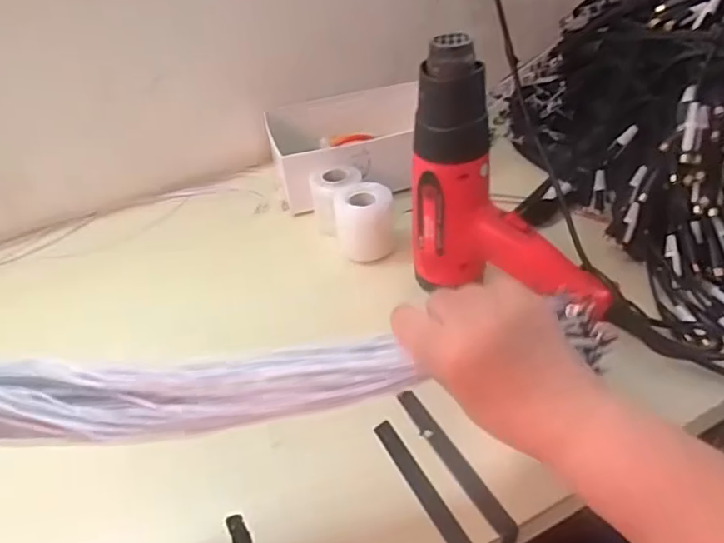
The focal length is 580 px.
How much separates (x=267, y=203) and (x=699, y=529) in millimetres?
583

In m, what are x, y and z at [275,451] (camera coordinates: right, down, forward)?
(-0.069, 0.142, 0.461)

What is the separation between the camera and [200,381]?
32.1cm

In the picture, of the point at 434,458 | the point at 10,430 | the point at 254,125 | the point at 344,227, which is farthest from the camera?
the point at 254,125

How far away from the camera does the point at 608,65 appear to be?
25.90 inches

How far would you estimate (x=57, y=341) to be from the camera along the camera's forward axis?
708 mm

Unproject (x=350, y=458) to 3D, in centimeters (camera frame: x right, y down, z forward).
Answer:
(-0.9, 14.5, 45.5)

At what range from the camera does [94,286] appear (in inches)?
28.68

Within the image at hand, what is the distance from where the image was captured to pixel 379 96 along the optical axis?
82.4cm

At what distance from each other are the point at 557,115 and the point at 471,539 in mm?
562

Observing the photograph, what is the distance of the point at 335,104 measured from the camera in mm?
822

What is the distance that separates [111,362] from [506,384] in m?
0.588

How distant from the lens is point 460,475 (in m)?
0.430

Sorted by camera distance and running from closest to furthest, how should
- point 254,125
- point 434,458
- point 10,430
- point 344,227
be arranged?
point 10,430 < point 434,458 < point 344,227 < point 254,125

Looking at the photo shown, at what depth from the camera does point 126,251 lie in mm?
744

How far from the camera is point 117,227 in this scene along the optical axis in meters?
0.733

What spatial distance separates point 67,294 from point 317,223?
1.045ft

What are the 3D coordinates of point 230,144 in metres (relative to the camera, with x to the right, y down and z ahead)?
(-0.185, -0.179, 0.824)

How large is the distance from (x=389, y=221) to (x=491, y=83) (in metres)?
0.413

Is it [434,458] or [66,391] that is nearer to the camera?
[66,391]

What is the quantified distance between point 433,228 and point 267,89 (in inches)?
16.10

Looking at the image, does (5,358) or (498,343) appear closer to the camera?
(498,343)

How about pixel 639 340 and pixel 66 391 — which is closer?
pixel 66 391
